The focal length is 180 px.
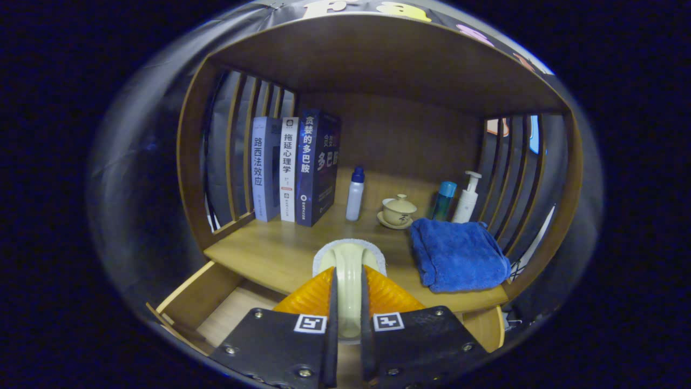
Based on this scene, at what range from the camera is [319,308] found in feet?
0.248

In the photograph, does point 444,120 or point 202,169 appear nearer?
point 444,120

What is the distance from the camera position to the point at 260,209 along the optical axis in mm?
351

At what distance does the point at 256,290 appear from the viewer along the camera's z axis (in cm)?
29.2

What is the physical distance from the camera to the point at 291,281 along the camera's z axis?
21.4cm

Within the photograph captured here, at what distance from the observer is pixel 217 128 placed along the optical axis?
0.437 m

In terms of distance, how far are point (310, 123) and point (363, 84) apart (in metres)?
0.178

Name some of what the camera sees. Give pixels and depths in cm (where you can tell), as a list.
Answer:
- teal bottle (444, 200): 36.6 cm
- saucer (383, 221): 39.7 cm
- folded blue towel (458, 254): 22.2 cm
- wooden countertop (270, 248): 27.6 cm
- cream-coloured handled brush (349, 257)
- blue cap (358, 175): 38.7 cm

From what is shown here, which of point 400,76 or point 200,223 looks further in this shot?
point 400,76

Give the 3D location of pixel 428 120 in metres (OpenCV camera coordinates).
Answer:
(0.207, -0.245, 0.385)

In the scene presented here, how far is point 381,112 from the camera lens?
405 millimetres

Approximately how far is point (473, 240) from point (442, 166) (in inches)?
9.79

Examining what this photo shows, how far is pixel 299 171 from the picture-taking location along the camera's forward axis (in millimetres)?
331

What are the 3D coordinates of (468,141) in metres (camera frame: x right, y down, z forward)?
(0.324, -0.189, 0.377)

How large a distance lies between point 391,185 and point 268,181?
310 mm

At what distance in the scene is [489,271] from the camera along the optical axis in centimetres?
18.7

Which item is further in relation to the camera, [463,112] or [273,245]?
[463,112]

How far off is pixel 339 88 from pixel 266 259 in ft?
1.546
